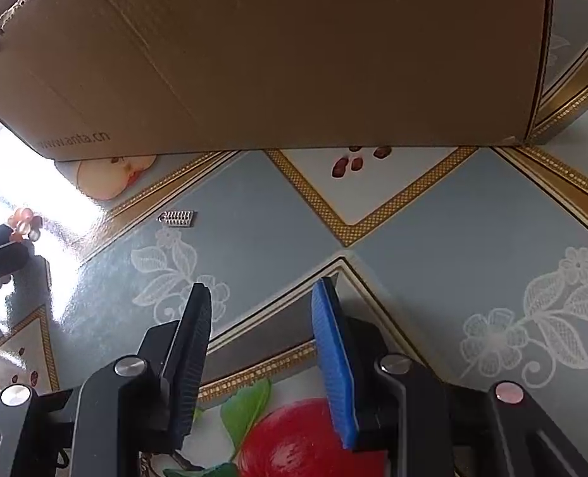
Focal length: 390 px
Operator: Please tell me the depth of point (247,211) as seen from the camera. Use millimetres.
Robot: 162 millimeters
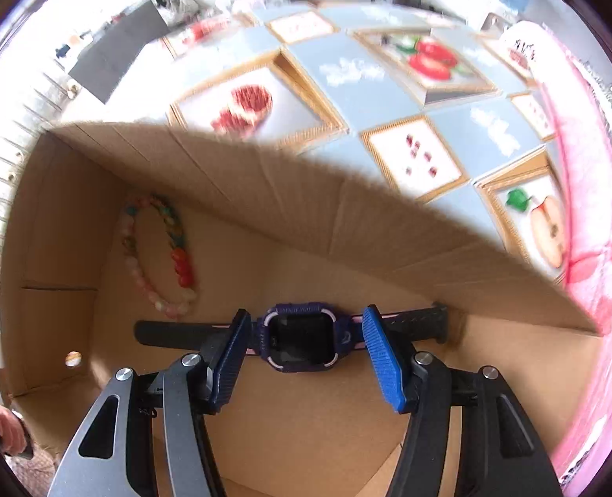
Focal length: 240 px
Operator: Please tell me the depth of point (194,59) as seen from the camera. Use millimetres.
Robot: 195 millimeters
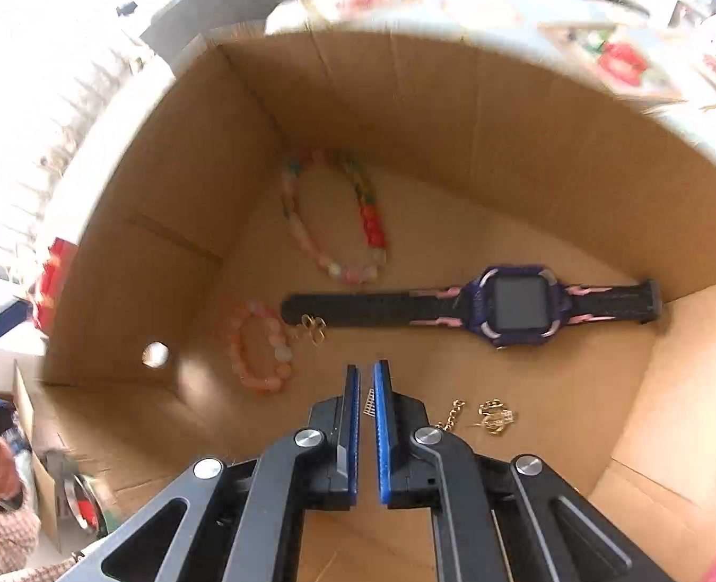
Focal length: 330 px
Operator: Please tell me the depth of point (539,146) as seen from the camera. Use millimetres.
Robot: 130 millimeters
